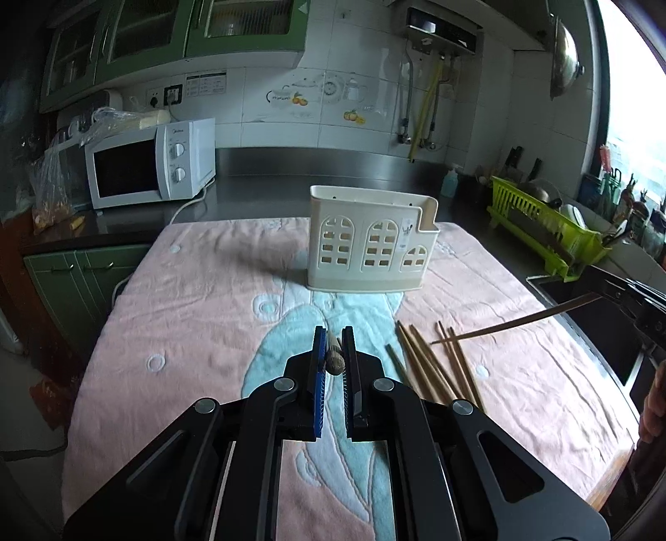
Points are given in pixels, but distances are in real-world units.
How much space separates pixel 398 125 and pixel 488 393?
1130 mm

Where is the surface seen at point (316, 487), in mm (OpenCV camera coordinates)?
(-16, 188, 160)

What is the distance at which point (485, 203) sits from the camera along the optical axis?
94.9cm

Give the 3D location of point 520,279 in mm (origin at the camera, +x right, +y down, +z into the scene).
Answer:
(468, 25, 529)

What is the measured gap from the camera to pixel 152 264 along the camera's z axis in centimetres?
38.5

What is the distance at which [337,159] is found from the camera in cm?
105.4

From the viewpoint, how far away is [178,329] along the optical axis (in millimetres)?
280

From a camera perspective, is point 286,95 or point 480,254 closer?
point 480,254

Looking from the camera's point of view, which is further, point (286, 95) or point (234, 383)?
point (286, 95)

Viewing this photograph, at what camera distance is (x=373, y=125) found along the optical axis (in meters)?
1.009

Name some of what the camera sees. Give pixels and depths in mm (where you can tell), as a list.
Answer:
- white microwave [150,167]: 581 mm
- single chopstick [335,358]
- green dish rack [541,225]: 592 mm
- cream utensil holder [371,241]: 349 mm
- sink [600,329]
- dark countertop [291,183]: 911 mm

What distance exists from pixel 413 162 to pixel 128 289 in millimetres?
1213

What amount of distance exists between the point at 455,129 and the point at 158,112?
129.8 cm

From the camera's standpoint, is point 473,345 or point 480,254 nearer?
point 473,345

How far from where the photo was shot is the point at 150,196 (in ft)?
2.074

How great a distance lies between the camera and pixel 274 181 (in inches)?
36.16

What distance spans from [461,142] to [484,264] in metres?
0.814

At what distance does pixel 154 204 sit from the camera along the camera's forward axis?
66.3 cm
